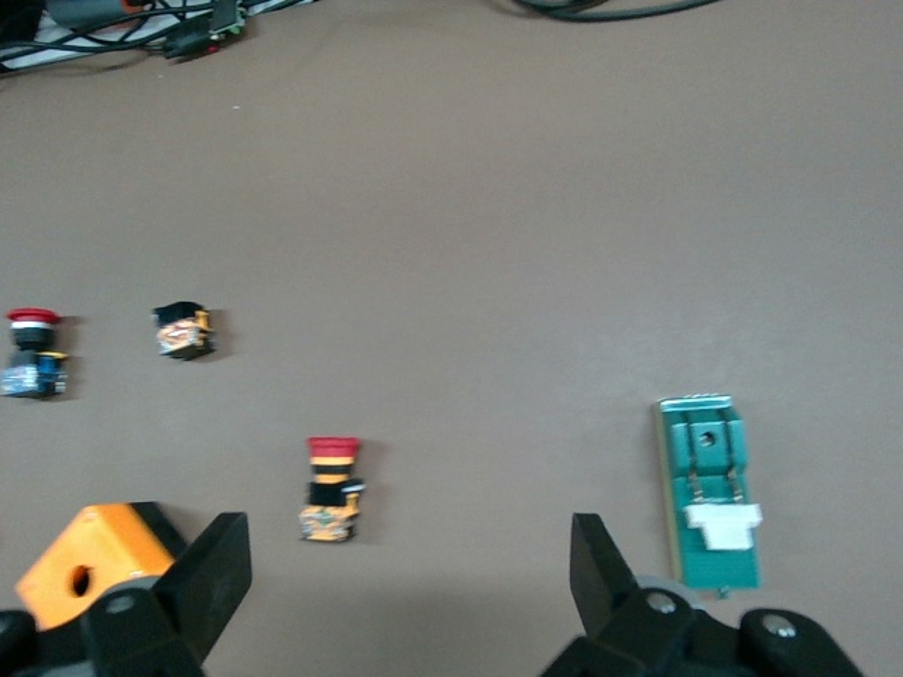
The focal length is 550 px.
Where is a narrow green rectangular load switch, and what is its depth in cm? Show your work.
Pixel: (713, 521)
Edges: (699, 396), (724, 592)
Apparent size = √((724 − 699)² + (592 − 396)²) = 198 px
Actual size ≈ 11.9 cm
Depth = focal length × actual size ÷ apparent size = 550 × 11.9 ÷ 198 = 33.1 cm
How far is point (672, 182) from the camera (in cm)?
41.8
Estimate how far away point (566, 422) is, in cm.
39.5
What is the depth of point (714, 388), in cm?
37.9
